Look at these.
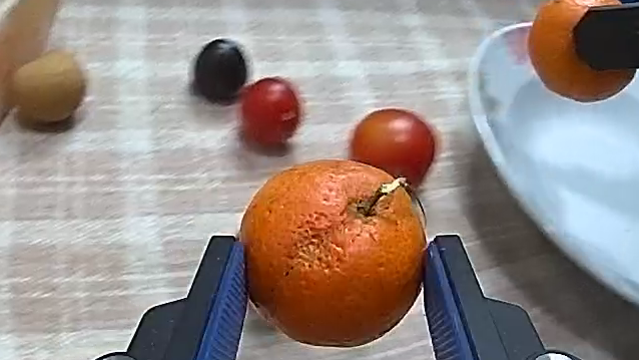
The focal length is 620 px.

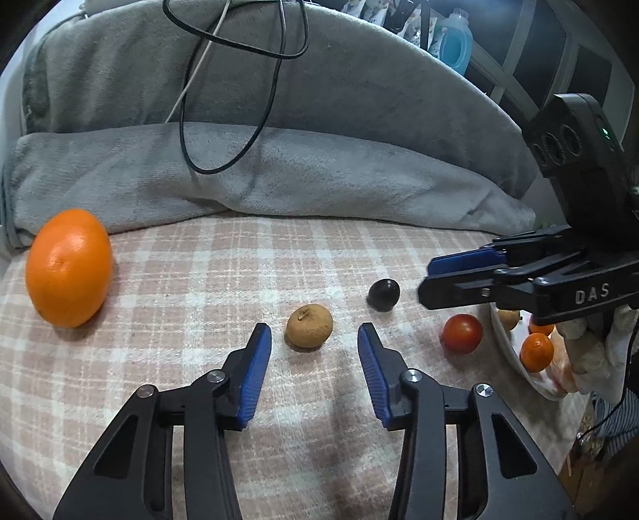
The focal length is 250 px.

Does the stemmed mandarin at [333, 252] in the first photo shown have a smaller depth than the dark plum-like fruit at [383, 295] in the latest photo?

Yep

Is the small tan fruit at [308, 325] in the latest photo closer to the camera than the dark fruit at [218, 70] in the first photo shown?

Yep

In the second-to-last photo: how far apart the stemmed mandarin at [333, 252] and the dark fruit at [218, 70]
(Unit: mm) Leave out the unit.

132

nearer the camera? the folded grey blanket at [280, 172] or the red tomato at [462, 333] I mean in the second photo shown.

red tomato

